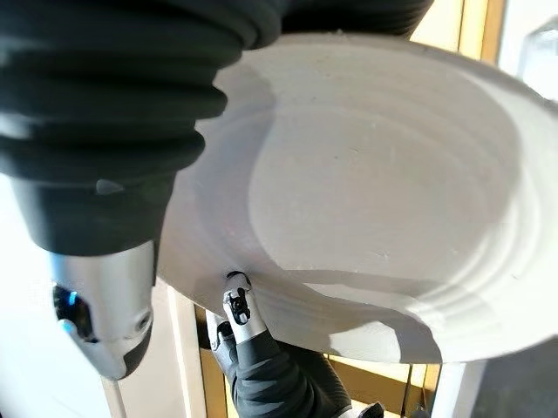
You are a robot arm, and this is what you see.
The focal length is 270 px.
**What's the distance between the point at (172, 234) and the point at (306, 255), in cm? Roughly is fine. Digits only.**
9

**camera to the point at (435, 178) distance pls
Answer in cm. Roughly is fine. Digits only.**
12

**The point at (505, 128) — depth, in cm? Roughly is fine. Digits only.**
9

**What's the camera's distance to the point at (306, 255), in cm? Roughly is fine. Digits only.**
17

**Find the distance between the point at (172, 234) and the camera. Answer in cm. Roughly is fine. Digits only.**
18

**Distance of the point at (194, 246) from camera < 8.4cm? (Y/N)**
N.

